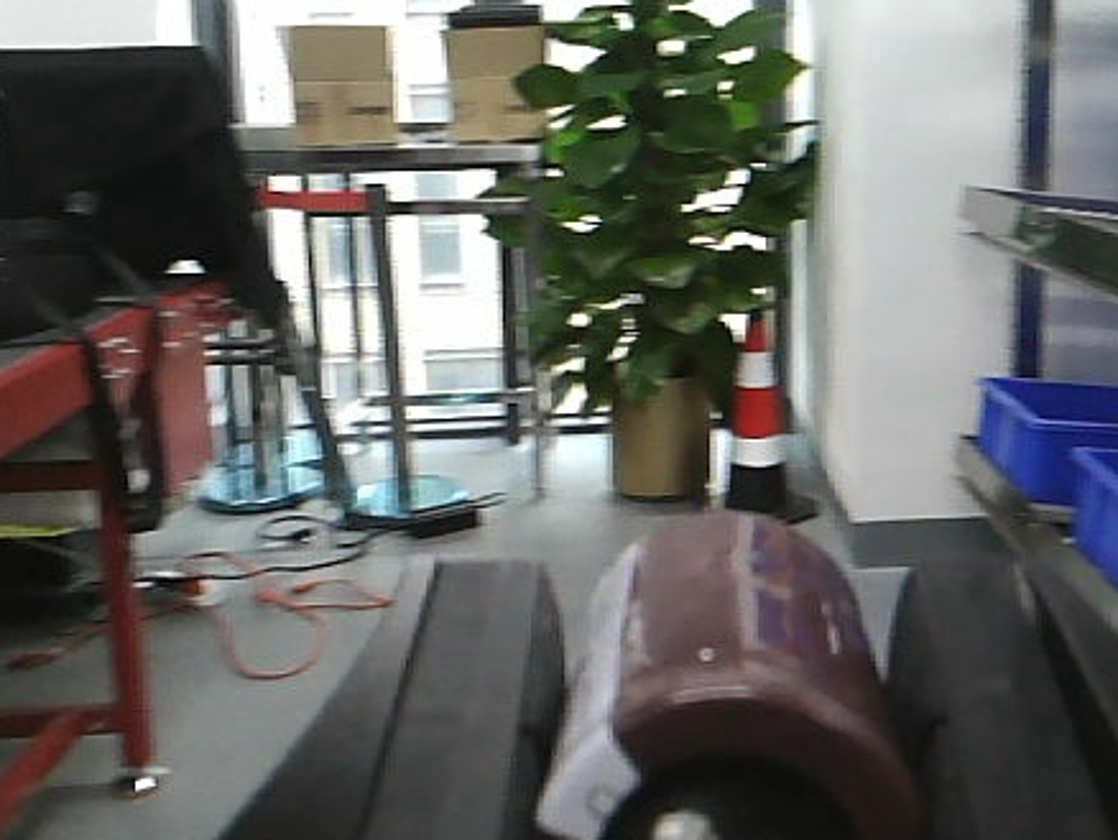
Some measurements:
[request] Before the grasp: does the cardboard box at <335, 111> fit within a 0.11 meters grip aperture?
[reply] No
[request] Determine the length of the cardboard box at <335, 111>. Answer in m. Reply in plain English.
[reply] Taking its longest dimension, the cardboard box at <335, 111> measures about 0.21 meters.
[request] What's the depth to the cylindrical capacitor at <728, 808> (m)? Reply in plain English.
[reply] The photo places the cylindrical capacitor at <728, 808> at a depth of 0.09 meters.
